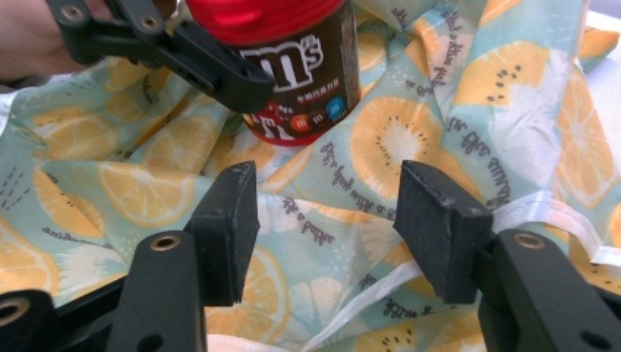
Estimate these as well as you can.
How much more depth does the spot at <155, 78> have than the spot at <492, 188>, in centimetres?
10.3 cm
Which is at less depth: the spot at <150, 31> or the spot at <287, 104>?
the spot at <150, 31>
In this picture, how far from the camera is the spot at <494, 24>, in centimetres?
10.7 cm
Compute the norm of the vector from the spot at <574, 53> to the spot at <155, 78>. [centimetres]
20.2 cm
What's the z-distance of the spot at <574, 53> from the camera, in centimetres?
9.9 cm
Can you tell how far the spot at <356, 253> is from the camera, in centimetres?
12.5 cm
